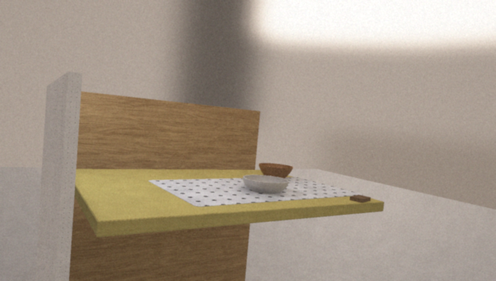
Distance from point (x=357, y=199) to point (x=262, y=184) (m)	0.268
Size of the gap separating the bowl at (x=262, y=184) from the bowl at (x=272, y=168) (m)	0.139
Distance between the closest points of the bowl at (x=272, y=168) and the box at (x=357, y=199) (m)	0.267
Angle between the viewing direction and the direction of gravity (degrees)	87
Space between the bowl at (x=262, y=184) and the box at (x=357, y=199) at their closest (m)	0.174
